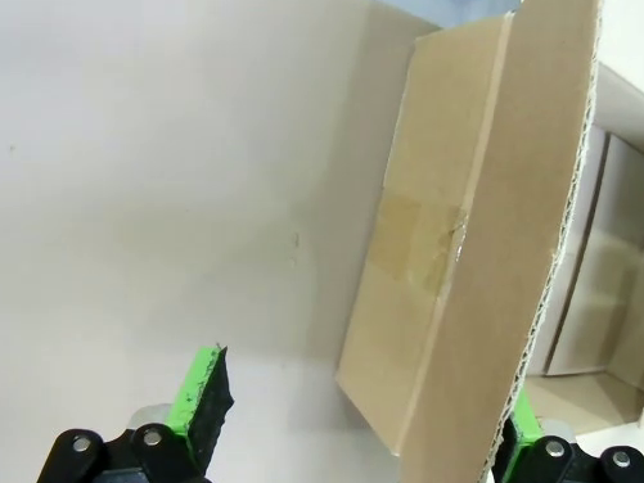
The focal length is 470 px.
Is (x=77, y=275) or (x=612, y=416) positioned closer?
(x=77, y=275)

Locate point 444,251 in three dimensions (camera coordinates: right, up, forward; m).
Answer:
(0.061, -0.005, 0.226)

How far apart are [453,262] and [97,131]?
21.3 cm

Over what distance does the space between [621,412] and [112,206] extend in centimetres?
44.9

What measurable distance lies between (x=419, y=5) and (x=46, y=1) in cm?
117.8

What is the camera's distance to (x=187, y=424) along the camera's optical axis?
0.10 metres

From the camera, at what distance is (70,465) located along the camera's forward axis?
8.2 cm

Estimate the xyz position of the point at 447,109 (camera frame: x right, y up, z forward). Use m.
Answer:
(0.071, 0.074, 0.249)

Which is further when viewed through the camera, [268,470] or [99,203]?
[268,470]

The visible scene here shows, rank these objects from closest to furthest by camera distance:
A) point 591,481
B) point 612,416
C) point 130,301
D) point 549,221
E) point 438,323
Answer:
1. point 591,481
2. point 549,221
3. point 438,323
4. point 130,301
5. point 612,416

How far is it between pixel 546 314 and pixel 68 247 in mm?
396

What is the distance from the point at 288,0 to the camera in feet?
0.88

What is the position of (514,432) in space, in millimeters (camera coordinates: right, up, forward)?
(48, -47, 103)

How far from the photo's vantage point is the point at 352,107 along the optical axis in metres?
0.30

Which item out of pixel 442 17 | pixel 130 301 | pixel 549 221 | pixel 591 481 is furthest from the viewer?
pixel 442 17

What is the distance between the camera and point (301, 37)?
10.94 inches

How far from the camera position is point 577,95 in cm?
10.5

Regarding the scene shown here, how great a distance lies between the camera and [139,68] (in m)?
0.25

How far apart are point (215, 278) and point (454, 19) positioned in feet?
4.04

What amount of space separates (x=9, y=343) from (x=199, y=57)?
0.22m

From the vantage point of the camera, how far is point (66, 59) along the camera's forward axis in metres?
0.23

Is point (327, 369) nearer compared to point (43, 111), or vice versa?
point (43, 111)

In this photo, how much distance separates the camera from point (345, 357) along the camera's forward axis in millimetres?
330
